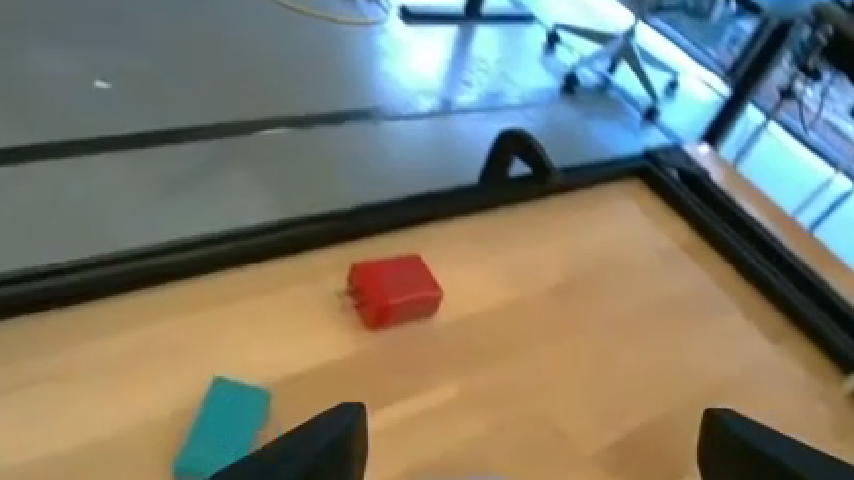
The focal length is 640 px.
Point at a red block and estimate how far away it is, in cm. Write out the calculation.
Location: (394, 288)
Edges: (352, 299), (434, 280)
Size in pixels = sqrt((434 - 352)^2 + (299 - 280)^2) = 84 px
Physical size ≈ 6.2 cm
Depth = focal length * physical size / size in pixels = 640 * 6.2 / 84 = 47.2 cm
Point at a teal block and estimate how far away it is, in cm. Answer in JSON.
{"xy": [234, 414], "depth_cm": 36.6}
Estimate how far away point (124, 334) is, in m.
0.394
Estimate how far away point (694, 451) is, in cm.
47.6
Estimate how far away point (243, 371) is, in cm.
40.3
